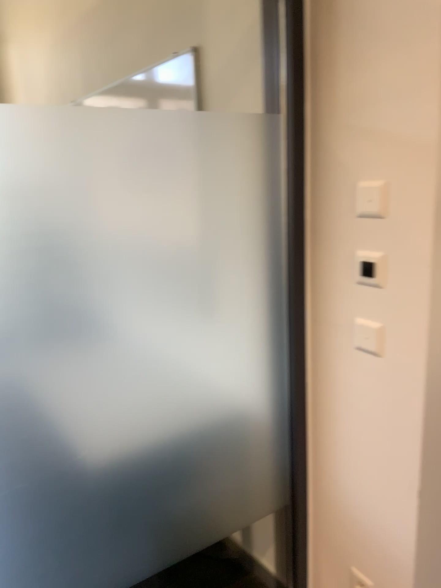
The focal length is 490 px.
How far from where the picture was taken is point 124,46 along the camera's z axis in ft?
7.64

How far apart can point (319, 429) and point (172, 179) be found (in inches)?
36.0

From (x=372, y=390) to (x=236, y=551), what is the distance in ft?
3.75

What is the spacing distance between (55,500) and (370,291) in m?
0.94

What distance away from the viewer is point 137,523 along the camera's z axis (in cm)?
131

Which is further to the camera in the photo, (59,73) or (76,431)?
(59,73)

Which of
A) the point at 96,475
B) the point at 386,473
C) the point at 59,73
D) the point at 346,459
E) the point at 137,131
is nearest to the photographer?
the point at 137,131

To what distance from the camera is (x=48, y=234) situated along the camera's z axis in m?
1.07

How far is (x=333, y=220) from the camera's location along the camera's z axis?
138 centimetres

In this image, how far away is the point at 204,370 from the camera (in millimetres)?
1367

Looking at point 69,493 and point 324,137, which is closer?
point 69,493

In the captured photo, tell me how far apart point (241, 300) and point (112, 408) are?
1.49ft

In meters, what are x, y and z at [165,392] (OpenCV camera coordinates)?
(-0.14, 0.28, 1.30)

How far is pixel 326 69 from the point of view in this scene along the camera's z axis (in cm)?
132

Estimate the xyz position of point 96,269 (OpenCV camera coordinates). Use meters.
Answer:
(-0.29, -0.04, 1.15)

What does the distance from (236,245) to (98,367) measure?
19.3 inches

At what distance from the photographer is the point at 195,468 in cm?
140

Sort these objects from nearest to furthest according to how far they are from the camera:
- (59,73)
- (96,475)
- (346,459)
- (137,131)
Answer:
(137,131), (96,475), (346,459), (59,73)

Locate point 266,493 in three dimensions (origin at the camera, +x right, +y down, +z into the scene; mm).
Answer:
(151, 663, 1583)

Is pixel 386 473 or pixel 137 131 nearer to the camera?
pixel 137 131

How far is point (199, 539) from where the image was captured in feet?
4.85

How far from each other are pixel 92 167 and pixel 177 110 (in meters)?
0.32

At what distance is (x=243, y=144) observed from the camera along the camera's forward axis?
4.44 feet
